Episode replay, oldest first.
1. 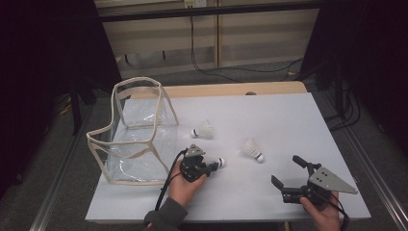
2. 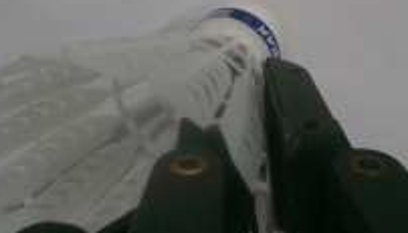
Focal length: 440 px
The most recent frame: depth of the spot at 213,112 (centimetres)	10
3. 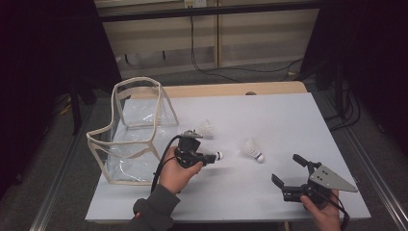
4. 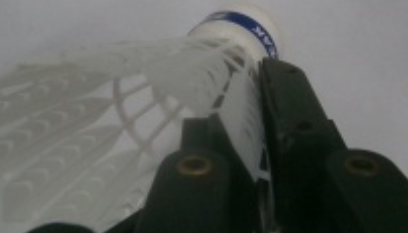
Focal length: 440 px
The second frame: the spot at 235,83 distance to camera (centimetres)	10
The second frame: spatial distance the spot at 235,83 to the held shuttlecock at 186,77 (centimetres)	1
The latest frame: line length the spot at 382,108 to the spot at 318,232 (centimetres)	17
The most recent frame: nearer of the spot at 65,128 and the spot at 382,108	spot at 65,128
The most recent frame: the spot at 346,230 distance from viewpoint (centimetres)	6
